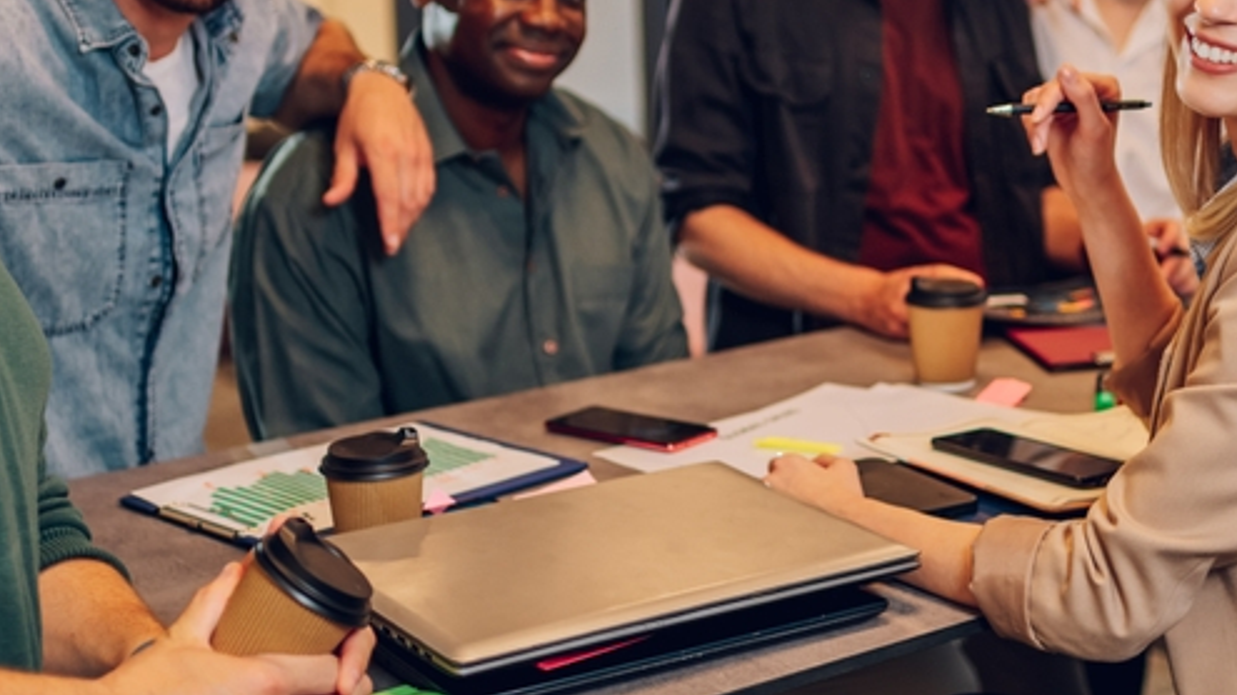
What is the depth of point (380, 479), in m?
1.55
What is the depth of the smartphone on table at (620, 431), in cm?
195.2
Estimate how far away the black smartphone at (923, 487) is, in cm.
169.9
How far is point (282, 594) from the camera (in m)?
1.23
